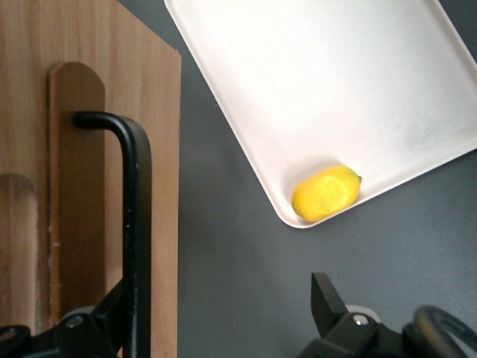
* **the black handle at pixel (x=136, y=224) horizontal side vs hand:** left
* **the black handle at pixel (x=136, y=224) vertical misalignment, end effector frame:** up 40 millimetres
